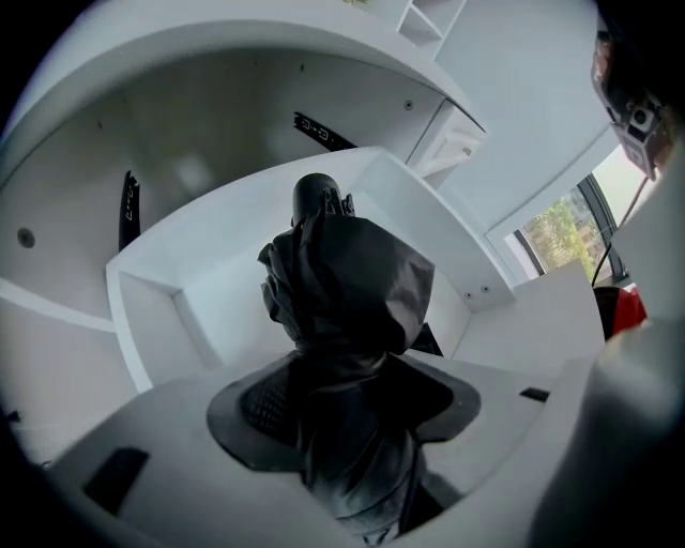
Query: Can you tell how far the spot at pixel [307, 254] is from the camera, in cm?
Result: 8
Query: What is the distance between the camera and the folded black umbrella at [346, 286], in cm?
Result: 8
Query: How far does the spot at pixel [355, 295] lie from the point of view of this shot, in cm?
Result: 8
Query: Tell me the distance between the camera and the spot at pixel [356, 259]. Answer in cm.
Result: 8
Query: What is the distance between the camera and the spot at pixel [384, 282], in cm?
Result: 8
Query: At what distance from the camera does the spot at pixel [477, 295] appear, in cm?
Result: 23
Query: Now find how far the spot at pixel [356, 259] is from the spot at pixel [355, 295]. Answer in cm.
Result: 2
